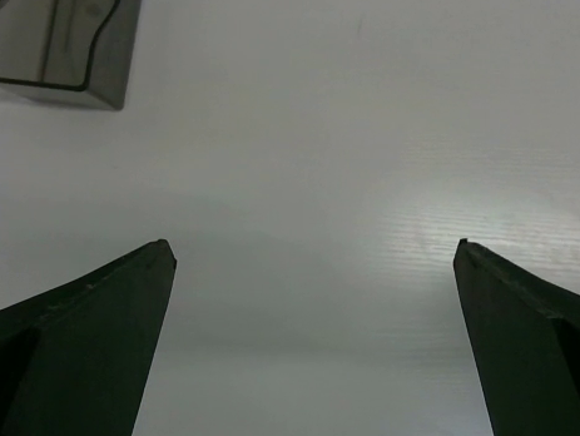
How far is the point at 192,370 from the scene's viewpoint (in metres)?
0.366

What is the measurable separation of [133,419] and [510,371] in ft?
0.294

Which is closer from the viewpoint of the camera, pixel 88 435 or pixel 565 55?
pixel 88 435

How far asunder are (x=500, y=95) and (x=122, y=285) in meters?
0.329

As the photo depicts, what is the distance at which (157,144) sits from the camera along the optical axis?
0.375m

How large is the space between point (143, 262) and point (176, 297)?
0.248 m

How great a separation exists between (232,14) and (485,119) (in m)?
0.210

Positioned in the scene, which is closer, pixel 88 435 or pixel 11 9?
pixel 88 435

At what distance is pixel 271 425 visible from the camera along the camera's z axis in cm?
36.0

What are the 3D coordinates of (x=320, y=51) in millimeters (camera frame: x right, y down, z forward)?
(23, -127, 369)

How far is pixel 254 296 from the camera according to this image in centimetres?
36.4

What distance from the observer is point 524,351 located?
0.094 m

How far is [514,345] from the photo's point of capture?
0.325 feet

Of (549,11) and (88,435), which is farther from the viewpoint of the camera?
(549,11)

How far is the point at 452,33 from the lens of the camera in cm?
36.1

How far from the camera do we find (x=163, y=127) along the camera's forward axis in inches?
14.77

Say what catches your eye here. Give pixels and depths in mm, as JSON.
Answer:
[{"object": "white table", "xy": [480, 227], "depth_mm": 354}]

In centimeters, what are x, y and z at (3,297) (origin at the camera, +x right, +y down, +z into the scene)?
(-20.8, 5.7, 37.9)
